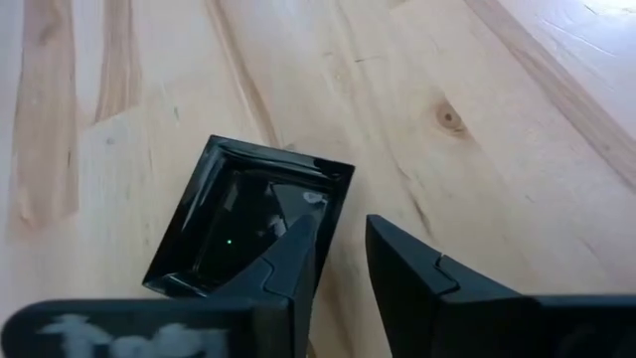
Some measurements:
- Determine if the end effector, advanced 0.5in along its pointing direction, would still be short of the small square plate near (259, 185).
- Yes
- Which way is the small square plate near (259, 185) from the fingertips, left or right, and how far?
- 1.3in to the left
